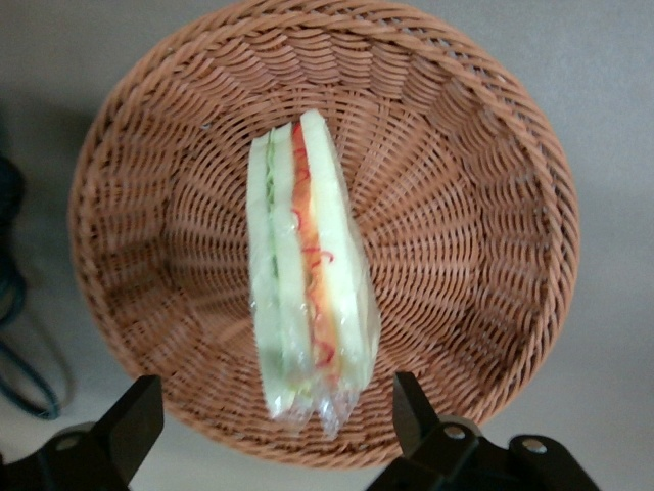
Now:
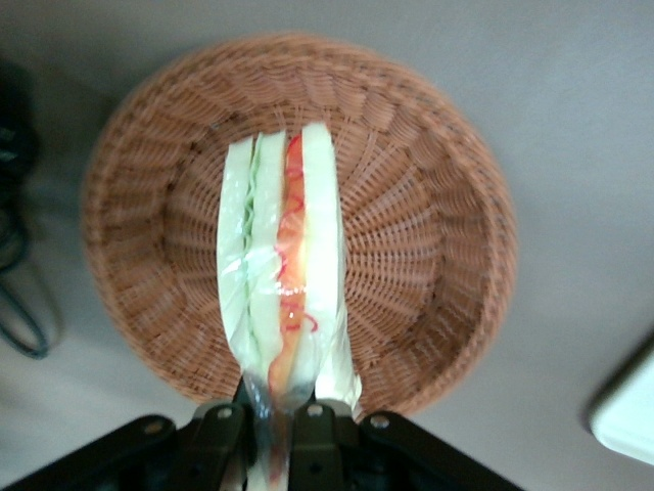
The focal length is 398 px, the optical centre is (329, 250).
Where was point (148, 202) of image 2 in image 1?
[144, 222]
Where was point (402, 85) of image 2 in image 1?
[413, 27]
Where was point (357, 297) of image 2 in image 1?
[392, 296]
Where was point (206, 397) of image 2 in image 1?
[238, 436]
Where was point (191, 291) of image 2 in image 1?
[206, 317]
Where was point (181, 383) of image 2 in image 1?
[207, 423]
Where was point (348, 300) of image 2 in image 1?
[384, 301]
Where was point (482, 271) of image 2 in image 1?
[540, 240]
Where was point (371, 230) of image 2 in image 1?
[398, 215]
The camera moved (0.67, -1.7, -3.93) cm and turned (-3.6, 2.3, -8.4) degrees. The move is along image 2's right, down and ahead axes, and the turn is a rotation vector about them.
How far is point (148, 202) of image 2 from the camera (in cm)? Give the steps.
Match in image 1: (144, 222)
Lens distortion: small
Corrected for the turn = (144, 222) rotated by (3.6, -2.3, 8.4) degrees = (131, 167)
Disparity in y = 167 - 202 = -35 px
Pixels from centre = 167 - 250 = -83 px
Depth = (focal length · move down - pixels from centre · move ahead) / disparity = (398 · (-1.7) - (-83) · (-3.93)) / (-35) = (-676.6 - 326.19) / (-35) = -1002.79 / (-35) = 28.7 cm
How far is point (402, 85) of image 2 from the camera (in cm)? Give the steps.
Match in image 1: (413, 27)
Lens distortion: small
Corrected for the turn = (413, 27) rotated by (3.6, -2.3, 8.4) degrees = (434, 9)
Disparity in y = 9 - 85 = -76 px
Pixels from centre = 9 - 250 = -241 px
Depth = (focal length · move down - pixels from centre · move ahead) / disparity = (398 · (-1.7) - (-241) · (-3.93)) / (-76) = (-676.6 - 947.13) / (-76) = -1623.73 / (-76) = 21.4 cm
